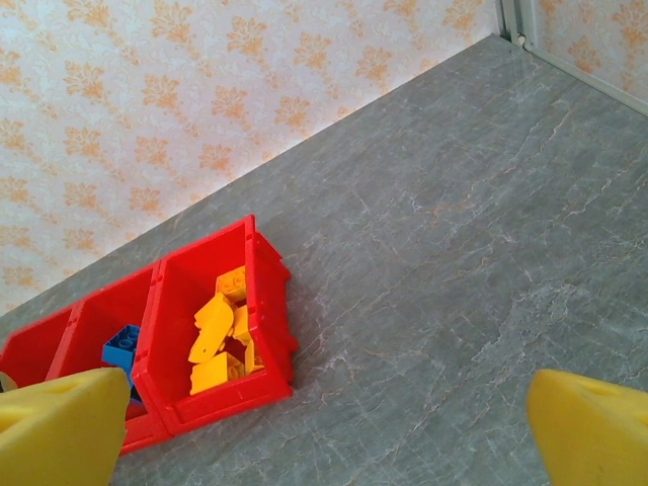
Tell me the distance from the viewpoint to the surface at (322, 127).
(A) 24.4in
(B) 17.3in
A
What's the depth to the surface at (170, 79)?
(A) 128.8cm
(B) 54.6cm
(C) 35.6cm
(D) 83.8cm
B
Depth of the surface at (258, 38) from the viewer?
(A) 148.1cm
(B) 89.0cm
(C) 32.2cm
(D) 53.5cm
D
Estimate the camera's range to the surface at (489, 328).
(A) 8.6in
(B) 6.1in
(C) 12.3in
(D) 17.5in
C
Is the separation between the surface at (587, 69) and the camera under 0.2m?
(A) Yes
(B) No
B
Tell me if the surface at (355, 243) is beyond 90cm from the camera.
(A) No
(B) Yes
A
